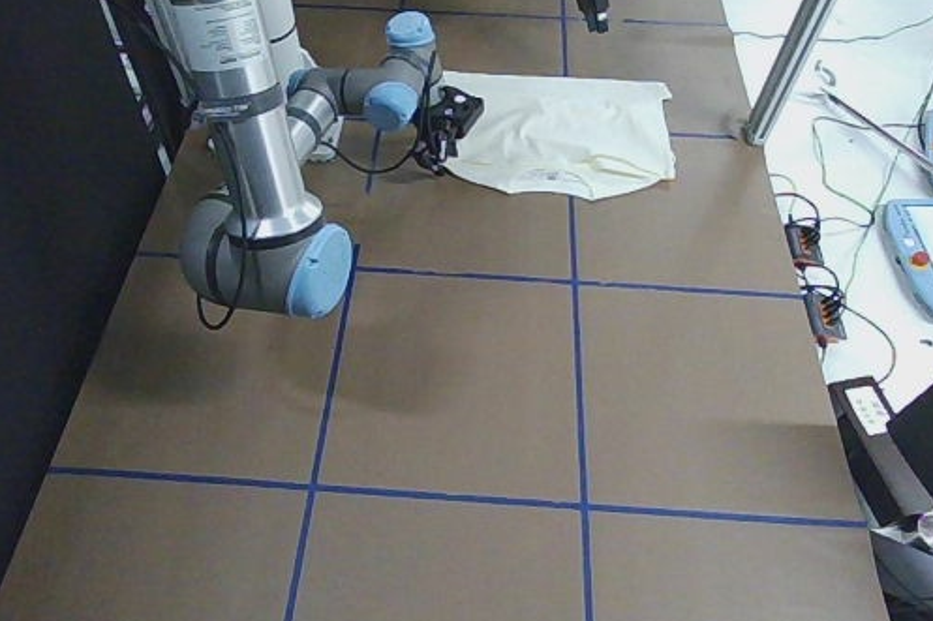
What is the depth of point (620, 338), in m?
1.17
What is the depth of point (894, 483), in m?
1.06
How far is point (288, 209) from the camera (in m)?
0.79
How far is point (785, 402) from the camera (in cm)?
109.9
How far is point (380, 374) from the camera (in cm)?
112.8
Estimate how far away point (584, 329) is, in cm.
118.1
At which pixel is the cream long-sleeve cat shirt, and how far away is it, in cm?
(584, 137), 144.9 cm
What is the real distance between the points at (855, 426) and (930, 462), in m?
0.15
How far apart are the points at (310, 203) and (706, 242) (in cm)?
80.4
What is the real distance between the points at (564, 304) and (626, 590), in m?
0.47
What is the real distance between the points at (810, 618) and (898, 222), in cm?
88.1
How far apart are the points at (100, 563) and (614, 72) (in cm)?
137.5
